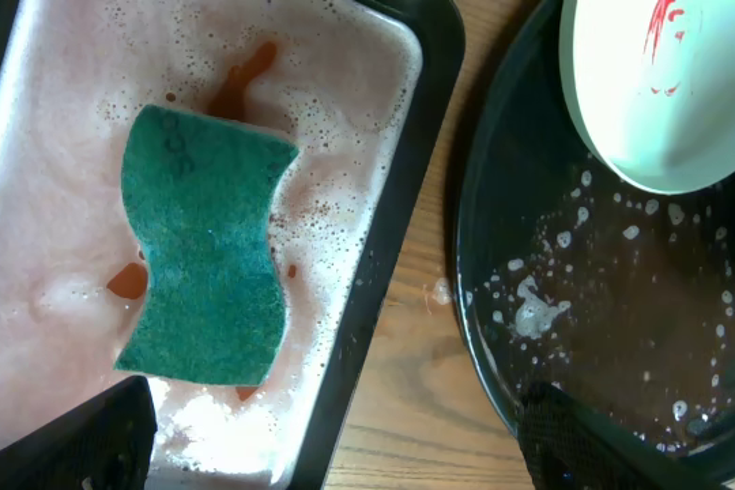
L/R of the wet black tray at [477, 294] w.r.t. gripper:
right
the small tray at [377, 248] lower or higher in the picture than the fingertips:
higher
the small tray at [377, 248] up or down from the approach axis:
down
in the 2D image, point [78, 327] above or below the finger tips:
above
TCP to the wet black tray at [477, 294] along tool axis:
141 mm
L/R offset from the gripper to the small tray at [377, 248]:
right 22 mm
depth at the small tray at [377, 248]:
229 mm
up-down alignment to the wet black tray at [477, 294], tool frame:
down 62 mm
